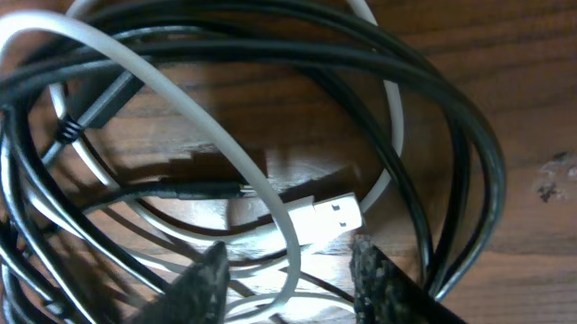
The camera sees the surface at (392, 135) at a depth of 85 millimetres.
The distance between the lens and the surface at (33, 108) is 86 millimetres.
In the real scene, the surface at (443, 243) and the surface at (33, 108) are separated by 130 millimetres, point to point.
The surface at (470, 87) is at a depth of 79 millimetres.
